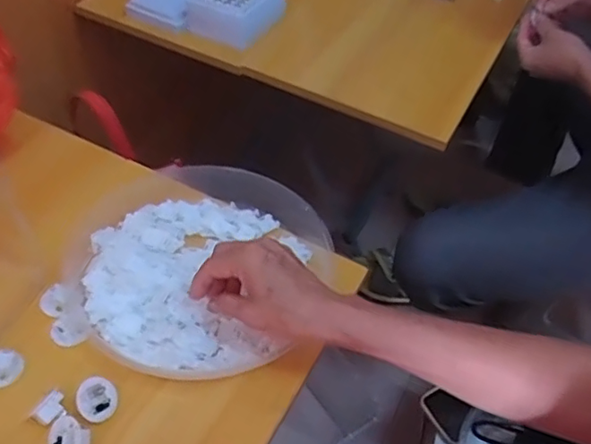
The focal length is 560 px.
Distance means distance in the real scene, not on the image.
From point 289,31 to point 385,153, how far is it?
1.083 ft

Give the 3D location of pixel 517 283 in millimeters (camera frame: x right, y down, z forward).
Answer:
(288, 80, 732)

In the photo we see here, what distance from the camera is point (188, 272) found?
52.6 cm

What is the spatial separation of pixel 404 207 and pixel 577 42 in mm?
591

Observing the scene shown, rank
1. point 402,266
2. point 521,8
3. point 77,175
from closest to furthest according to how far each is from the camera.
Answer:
point 77,175 → point 402,266 → point 521,8

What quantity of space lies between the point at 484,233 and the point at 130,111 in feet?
2.375

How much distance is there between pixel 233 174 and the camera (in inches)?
23.06

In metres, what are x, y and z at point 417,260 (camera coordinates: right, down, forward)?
(0.156, 0.050, 0.716)

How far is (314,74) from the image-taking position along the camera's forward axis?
1.175 meters

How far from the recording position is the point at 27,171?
1.846ft

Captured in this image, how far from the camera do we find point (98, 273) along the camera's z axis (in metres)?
0.498

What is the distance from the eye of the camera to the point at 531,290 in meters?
0.742

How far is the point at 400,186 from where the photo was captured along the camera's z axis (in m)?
1.266

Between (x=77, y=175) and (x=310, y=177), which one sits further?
(x=310, y=177)

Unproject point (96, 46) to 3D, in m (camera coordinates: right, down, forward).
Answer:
(-0.358, -0.316, 1.011)

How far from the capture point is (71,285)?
49.6cm

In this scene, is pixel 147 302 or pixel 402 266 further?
pixel 402 266

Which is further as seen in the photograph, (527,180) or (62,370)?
(527,180)

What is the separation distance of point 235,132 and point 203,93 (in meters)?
0.102

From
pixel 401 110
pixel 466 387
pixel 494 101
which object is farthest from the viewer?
pixel 494 101

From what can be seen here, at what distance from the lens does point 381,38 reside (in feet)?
3.480

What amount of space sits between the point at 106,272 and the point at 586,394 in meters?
0.388

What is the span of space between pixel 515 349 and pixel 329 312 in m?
0.131
